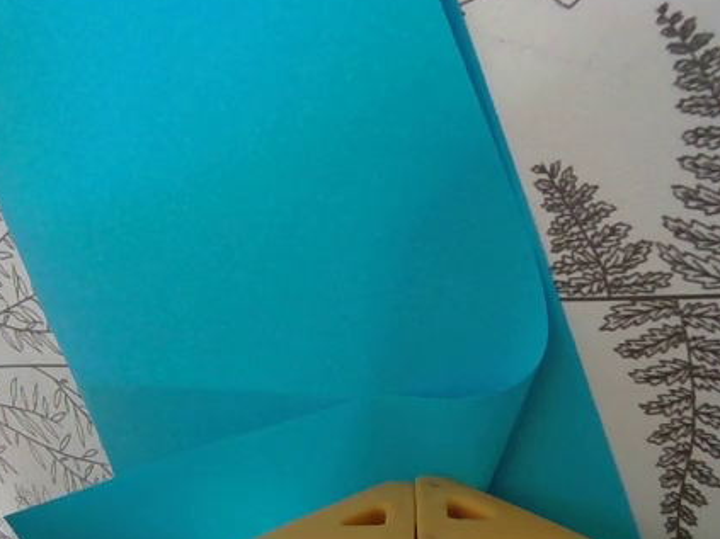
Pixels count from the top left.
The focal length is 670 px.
Which has the larger distance to the camera, the spot at pixel (457, 63) or the paper at pixel (208, 155)?
A: the paper at pixel (208, 155)
B: the spot at pixel (457, 63)
=> A
Which has the larger distance to the camera, the spot at pixel (223, 87) or the spot at pixel (618, 45)?
A: the spot at pixel (618, 45)
B: the spot at pixel (223, 87)
=> B
how far away is the spot at pixel (349, 143) from the camera in this shot
A: 85 mm
B: 130 mm
=> A
What's the z-distance of the spot at pixel (331, 96) from the camera?
A: 85 mm
B: 57 mm
=> A
Estimate the camera's range to the spot at pixel (177, 94).
A: 146 mm
B: 100 mm
C: 46 mm
D: 68 mm
=> B
